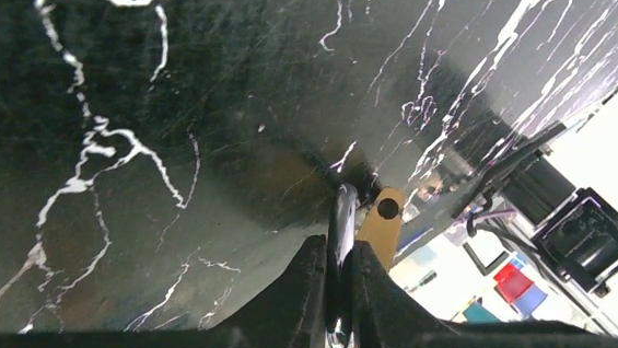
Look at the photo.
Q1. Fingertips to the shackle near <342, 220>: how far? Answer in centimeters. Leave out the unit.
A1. 1.3

